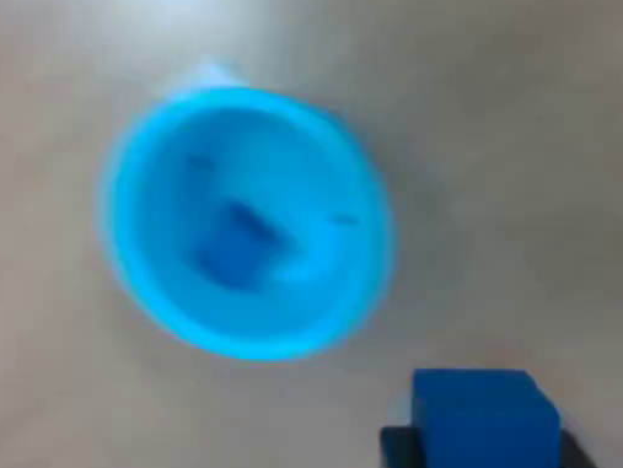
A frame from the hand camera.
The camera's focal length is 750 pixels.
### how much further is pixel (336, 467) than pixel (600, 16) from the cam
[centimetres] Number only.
7

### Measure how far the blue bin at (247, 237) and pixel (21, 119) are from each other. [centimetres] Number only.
12

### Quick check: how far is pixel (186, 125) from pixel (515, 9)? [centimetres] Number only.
14

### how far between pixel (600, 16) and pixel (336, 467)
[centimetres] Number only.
24

